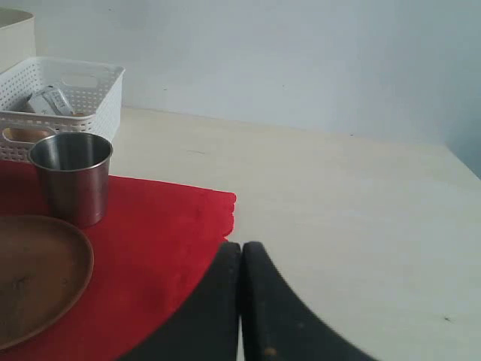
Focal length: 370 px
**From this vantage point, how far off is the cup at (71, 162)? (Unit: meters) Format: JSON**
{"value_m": 0.410}

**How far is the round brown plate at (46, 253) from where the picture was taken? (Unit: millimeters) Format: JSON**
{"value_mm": 347}

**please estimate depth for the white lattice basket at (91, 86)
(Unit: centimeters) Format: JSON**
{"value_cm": 61.5}

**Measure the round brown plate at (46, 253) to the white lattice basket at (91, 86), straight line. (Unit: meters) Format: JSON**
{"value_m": 0.348}

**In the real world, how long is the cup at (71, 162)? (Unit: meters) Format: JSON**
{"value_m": 0.093}

